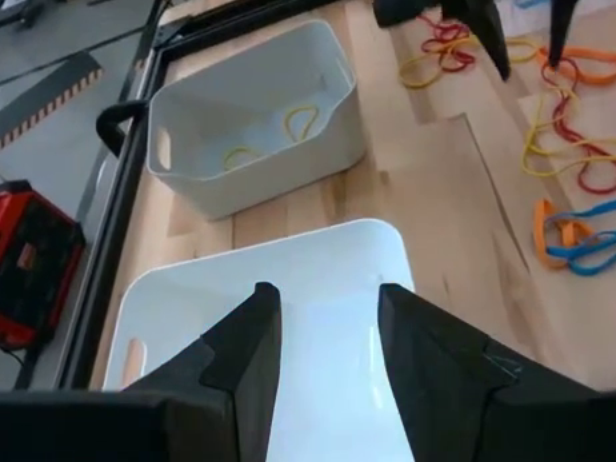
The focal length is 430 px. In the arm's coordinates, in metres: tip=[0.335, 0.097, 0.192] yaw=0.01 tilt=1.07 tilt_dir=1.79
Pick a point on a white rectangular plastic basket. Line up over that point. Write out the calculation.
White rectangular plastic basket: pixel (327, 270)
Spot straight below the gripper: (430, 455)
Offset right in the picture ≈ -0.044 m
Offset up in the picture ≈ 0.112 m
Picture right, in the arm's axes = (cos(yaw), sin(yaw)) = (cos(0.01), sin(0.01)) = (1.000, 0.010)
Picture up, in the arm's axes = (-sin(yaw), cos(yaw)) = (-0.010, 1.000)
Move = offset right × picture right + offset up × picture up = -0.044 × (1.000, 0.010) + 0.112 × (-0.010, 1.000) = (-0.045, 0.112) m
Goal = tip + move = (0.335, 0.097) + (-0.045, 0.112) = (0.290, 0.209) m
Length of the move = √((-0.045)² + 0.112²) = 0.121 m
Already lined up (within 0.02 m)? 0.121 ≥ 0.02, so no
